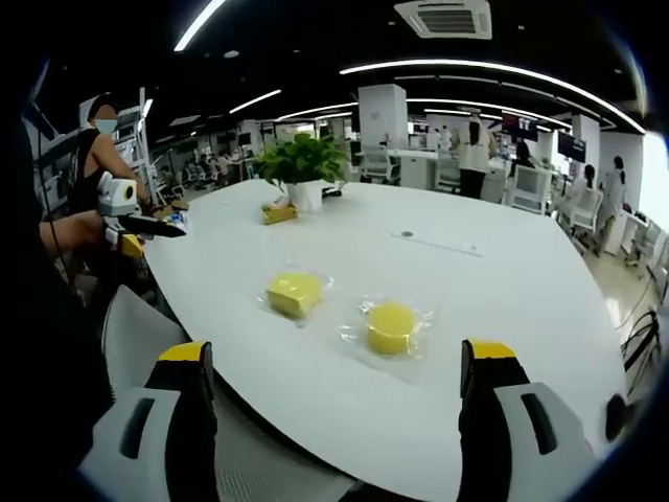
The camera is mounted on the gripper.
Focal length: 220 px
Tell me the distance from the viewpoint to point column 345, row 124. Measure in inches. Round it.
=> approximately 202 inches
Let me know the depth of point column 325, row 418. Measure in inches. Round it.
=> approximately 9 inches
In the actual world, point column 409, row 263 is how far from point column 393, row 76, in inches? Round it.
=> approximately 218 inches
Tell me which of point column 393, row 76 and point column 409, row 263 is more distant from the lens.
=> point column 393, row 76
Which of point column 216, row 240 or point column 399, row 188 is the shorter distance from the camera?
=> point column 216, row 240
